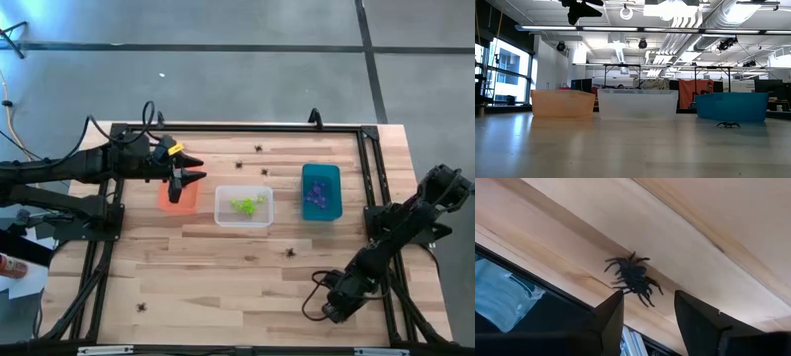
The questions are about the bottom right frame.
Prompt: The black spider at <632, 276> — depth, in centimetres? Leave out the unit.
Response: 11.2

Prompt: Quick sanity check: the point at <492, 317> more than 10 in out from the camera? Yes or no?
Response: yes

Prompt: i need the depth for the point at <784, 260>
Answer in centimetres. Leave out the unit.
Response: 7.2

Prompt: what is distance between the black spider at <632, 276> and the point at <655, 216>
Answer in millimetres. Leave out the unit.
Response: 47

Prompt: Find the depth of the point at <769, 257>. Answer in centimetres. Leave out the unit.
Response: 7.4

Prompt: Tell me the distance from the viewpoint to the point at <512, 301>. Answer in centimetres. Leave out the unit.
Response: 46.8

